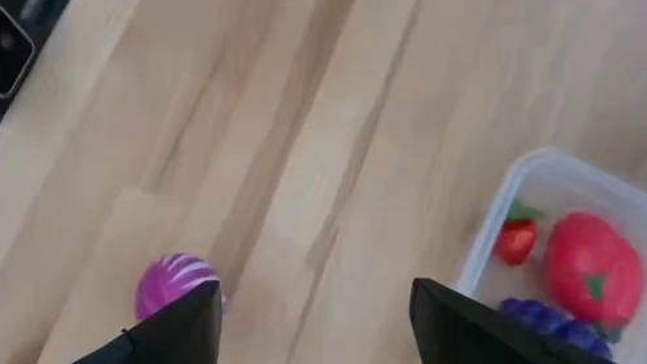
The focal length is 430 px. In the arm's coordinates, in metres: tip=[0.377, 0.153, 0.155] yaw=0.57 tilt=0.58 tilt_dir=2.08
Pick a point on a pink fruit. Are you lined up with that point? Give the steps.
Pink fruit: at (180, 272)
Spot straight below the gripper: (278, 309)
Gap right in the picture: about -0.054 m
Gap up in the picture: about 0.017 m
Picture right, in the arm's axes = (cos(yaw), sin(yaw)) = (cos(0.57), sin(0.57)) = (0.842, 0.540)
Picture up, in the arm's axes = (-sin(yaw), cos(yaw)) = (-0.540, 0.842)
Move = gap right * picture right + gap up * picture up = -0.054 * (0.842, 0.540) + 0.017 * (-0.540, 0.842) = (-0.055, -0.015) m
Target = tip + move = (0.377, 0.153) + (-0.055, -0.015) = (0.322, 0.138) m
Distance to move = sqrt((-0.055)^2 + (-0.015)^2) = 0.057 m
Lined up (within 0.02 m)? 0.057 >= 0.02, so no
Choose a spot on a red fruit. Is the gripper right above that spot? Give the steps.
Red fruit: at (592, 260)
Spot straight below the gripper: (278, 309)
Gap right in the picture: about 0.180 m
Gap up in the picture: about 0.027 m
Picture right, in the arm's axes = (cos(yaw), sin(yaw)) = (cos(0.57), sin(0.57)) = (0.842, 0.540)
Picture up, in the arm's axes = (-sin(yaw), cos(yaw)) = (-0.540, 0.842)
Move = gap right * picture right + gap up * picture up = 0.180 * (0.842, 0.540) + 0.027 * (-0.540, 0.842) = (0.137, 0.120) m
Target = tip + move = (0.377, 0.153) + (0.137, 0.120) = (0.514, 0.273) m
Distance to move = sqrt(0.137^2 + 0.120^2) = 0.182 m
Lined up (within 0.02 m)? 0.182 >= 0.02, so no
